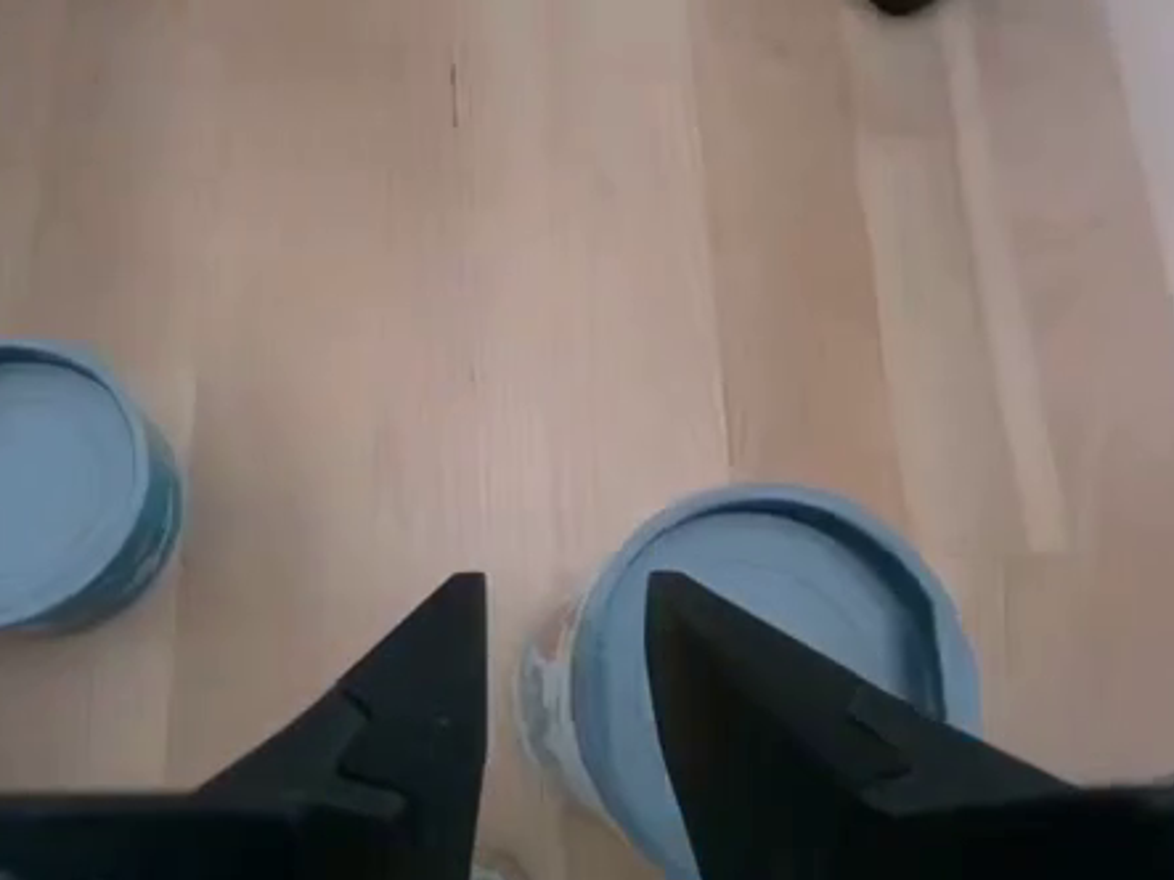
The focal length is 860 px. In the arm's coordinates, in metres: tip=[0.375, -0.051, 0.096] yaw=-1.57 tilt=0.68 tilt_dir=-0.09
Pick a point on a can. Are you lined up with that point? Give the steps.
Can: pixel (3, 489)
Spot straight below the gripper: (504, 691)
Error right in the image ≈ -0.113 m
Error up in the image ≈ 0.039 m
Image right, in the arm's axes = (cos(yaw), sin(yaw)) = (cos(-1.57), sin(-1.57)) = (0.001, -1.000)
Image up, in the arm's axes = (-sin(yaw), cos(yaw)) = (1.000, 0.001)
Move = error right · image right + error up · image up = -0.113 · (0.001, -1.000) + 0.039 · (1.000, 0.001) = (0.039, 0.113) m
Target = tip + move = (0.375, -0.051) + (0.039, 0.113) = (0.414, 0.062) m
Length of the move = √(0.039² + 0.113²) = 0.120 m
Lined up (within 0.02 m)? 0.120 ≥ 0.02, so no
